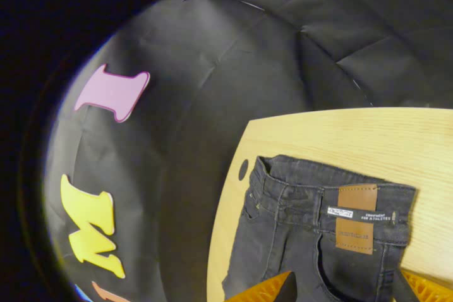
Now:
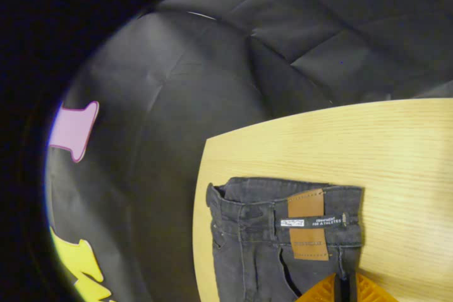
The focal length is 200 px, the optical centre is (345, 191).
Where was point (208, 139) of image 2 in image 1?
[250, 121]
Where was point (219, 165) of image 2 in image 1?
[259, 146]
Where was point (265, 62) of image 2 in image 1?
[311, 57]
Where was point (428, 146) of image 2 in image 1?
out of view
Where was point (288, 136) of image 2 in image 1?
[335, 130]
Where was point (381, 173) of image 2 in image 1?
[427, 176]
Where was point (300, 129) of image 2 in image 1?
[349, 125]
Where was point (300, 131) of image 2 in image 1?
[349, 127]
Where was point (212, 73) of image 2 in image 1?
[258, 60]
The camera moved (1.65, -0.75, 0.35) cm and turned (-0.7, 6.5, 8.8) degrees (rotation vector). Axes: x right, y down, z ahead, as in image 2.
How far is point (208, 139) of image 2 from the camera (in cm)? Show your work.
Match in image 1: (250, 121)
Lens distortion: too large to triangulate
Depth by eye ≈ 44.9 cm
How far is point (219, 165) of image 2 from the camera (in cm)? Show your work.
Match in image 1: (259, 146)
Lens distortion: too large to triangulate
Depth by eye ≈ 34.6 cm
